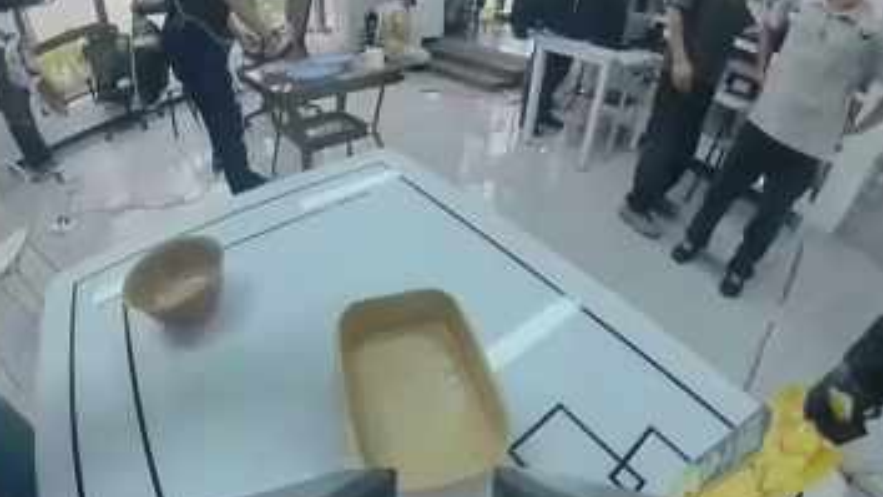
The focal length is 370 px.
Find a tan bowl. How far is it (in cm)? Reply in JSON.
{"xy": [175, 285], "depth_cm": 38.0}
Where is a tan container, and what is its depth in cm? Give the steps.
Pixel: (425, 410)
Endpoints: (394, 295), (442, 486)
Size in the image = √((442 − 394)² + (486 − 295)²) = 197 px
Physical size ≈ 16.9 cm
Depth = focal length × physical size / size in the image = 370 × 16.9 / 197 = 31.7 cm
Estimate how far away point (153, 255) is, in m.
0.361
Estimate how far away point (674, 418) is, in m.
0.297
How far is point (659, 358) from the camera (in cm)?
34.3
